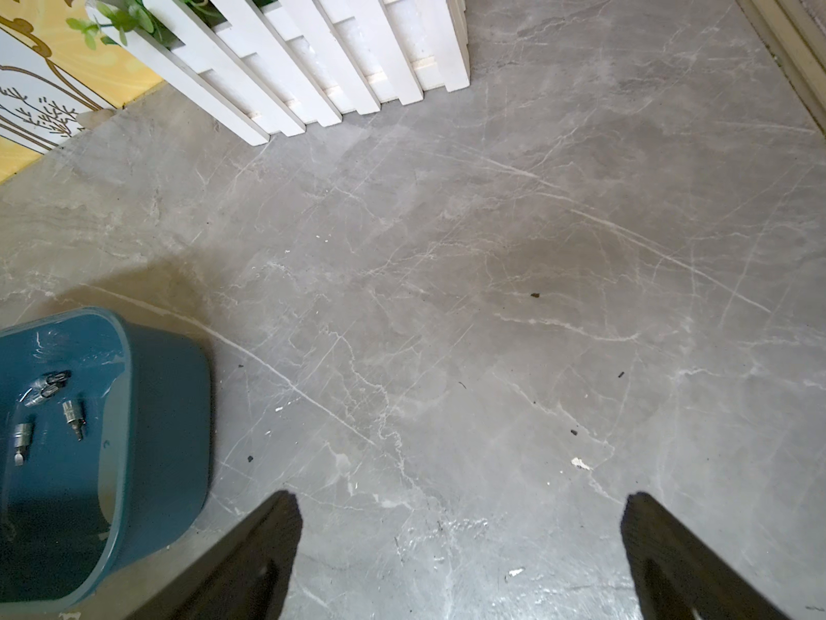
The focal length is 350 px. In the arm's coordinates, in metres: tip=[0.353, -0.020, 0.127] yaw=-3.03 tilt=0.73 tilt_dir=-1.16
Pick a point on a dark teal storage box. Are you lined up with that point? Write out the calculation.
Dark teal storage box: at (53, 522)
Going straight down, the gripper lands at: (510, 449)
Error right in the picture ≈ -0.380 m
Error up in the picture ≈ -0.067 m
Picture right, in the arm's axes = (cos(yaw), sin(yaw)) = (cos(-3.03), sin(-3.03)) = (-0.994, -0.111)
Picture up, in the arm's axes = (-sin(yaw), cos(yaw)) = (0.111, -0.994)
Move = error right × picture right + error up × picture up = -0.380 × (-0.994, -0.111) + (-0.067) × (0.111, -0.994) = (0.370, 0.109) m
Goal = tip + move = (0.353, -0.020) + (0.370, 0.109) = (0.723, 0.089) m
Length of the move = √(0.370² + 0.109²) = 0.386 m
Lined up (within 0.02 m)? 0.386 ≥ 0.02, so no
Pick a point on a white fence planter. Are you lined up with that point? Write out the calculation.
White fence planter: at (297, 63)
Going straight down, the gripper lands at: (510, 449)
Error right in the picture ≈ -0.132 m
Error up in the picture ≈ 0.238 m
Picture right, in the arm's axes = (cos(yaw), sin(yaw)) = (cos(-3.03), sin(-3.03)) = (-0.994, -0.111)
Picture up, in the arm's axes = (-sin(yaw), cos(yaw)) = (0.111, -0.994)
Move = error right × picture right + error up × picture up = -0.132 × (-0.994, -0.111) + 0.238 × (0.111, -0.994) = (0.158, -0.222) m
Goal = tip + move = (0.353, -0.020) + (0.158, -0.222) = (0.511, -0.242) m
Length of the move = √(0.158² + (-0.222)²) = 0.272 m
Lined up (within 0.02 m)? 0.272 ≥ 0.02, so no
